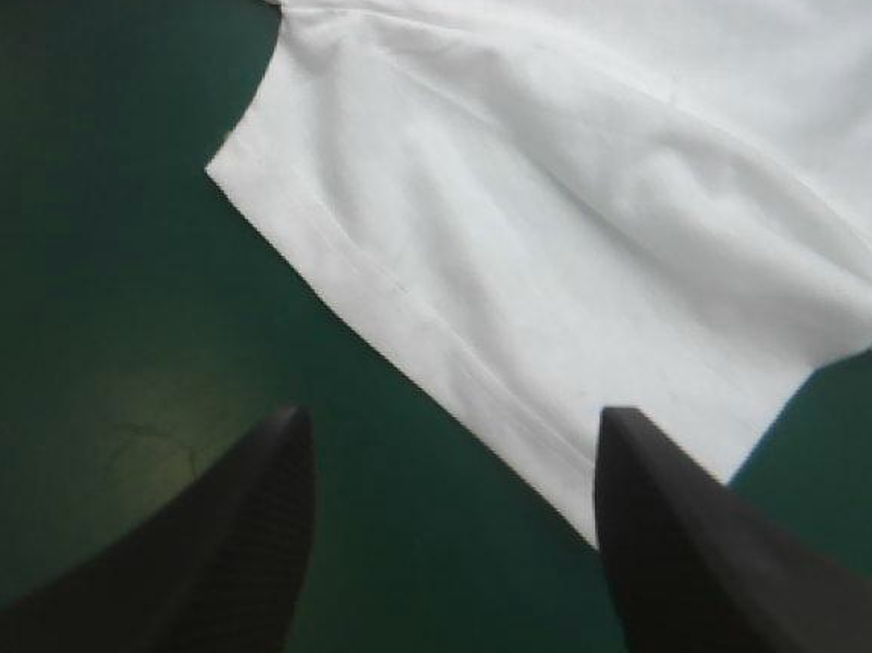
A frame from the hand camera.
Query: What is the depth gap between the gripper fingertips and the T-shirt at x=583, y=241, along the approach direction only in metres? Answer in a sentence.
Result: Projected onto the approach axis, the distance from the fingertips to the T-shirt at x=583, y=241 comes to 0.120 metres.
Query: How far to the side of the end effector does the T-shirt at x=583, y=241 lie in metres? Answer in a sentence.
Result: In the left-right direction, the T-shirt at x=583, y=241 is displaced from the claw by 0.040 metres to the right.
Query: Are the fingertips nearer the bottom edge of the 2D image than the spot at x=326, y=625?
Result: No.
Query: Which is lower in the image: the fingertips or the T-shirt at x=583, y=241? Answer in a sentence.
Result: In the image, the fingertips appear lower than the T-shirt at x=583, y=241.
